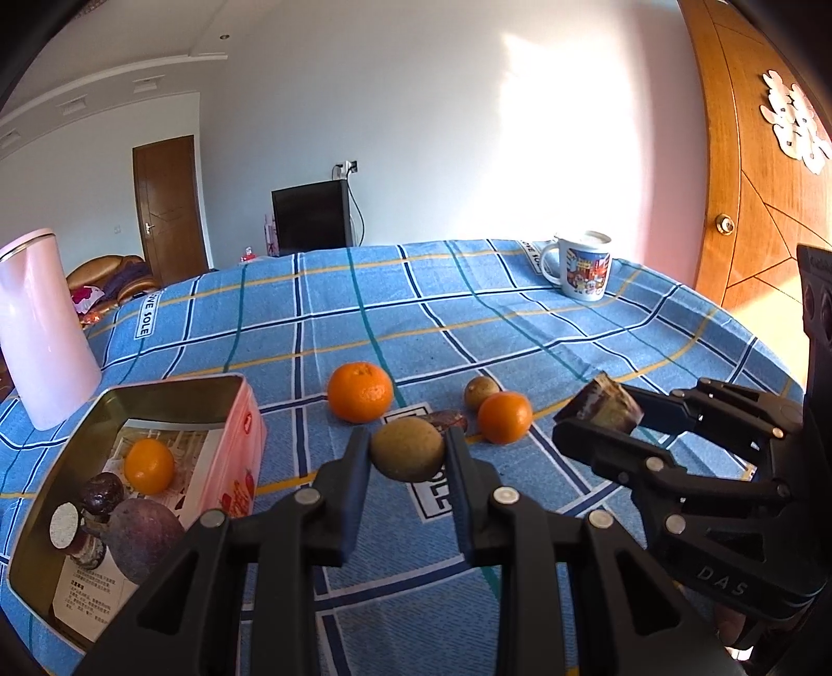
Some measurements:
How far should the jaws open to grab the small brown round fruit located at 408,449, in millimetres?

About 26 millimetres

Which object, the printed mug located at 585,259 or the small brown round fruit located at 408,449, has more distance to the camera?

The printed mug

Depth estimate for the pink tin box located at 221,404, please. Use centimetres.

About 20.3 centimetres

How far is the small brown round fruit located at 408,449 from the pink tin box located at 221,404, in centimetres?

About 16.8 centimetres

